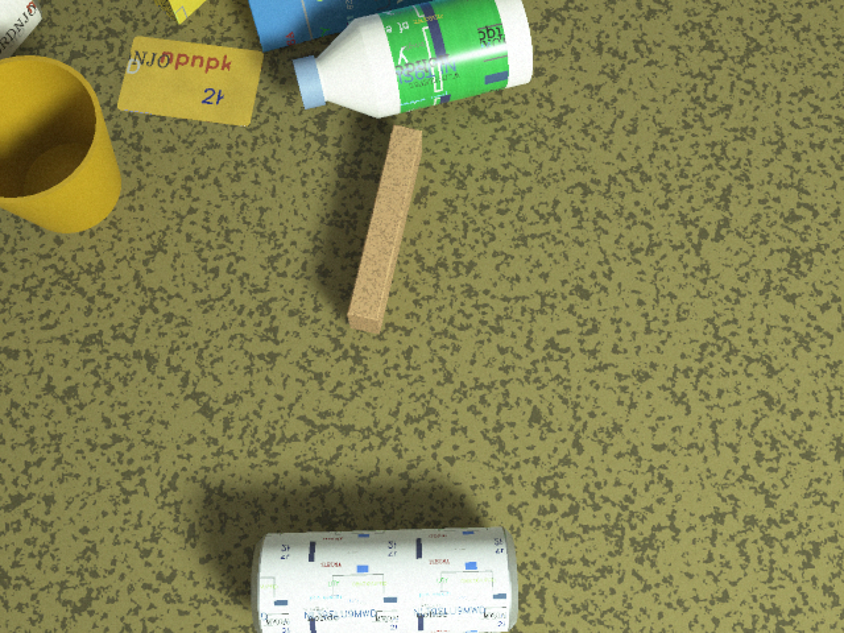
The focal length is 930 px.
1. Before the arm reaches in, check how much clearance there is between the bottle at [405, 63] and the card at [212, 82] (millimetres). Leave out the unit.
34
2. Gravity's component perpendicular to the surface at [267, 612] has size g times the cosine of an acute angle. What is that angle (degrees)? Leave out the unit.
29
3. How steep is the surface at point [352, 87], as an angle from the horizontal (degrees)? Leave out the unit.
59
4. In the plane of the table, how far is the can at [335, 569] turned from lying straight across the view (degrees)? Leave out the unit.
2
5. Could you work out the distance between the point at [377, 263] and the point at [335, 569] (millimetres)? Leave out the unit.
171
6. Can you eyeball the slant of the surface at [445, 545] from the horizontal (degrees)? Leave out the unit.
41
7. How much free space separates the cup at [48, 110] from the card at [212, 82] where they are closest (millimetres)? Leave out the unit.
27
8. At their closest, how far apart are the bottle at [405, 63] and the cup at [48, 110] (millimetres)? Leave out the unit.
112
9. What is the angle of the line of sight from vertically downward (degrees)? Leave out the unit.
16
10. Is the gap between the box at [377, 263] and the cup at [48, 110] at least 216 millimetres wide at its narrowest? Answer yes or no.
no
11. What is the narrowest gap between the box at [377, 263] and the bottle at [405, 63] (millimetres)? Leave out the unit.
11
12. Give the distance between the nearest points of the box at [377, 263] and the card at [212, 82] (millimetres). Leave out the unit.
94
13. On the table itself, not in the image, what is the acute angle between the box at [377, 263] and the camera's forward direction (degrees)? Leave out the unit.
10
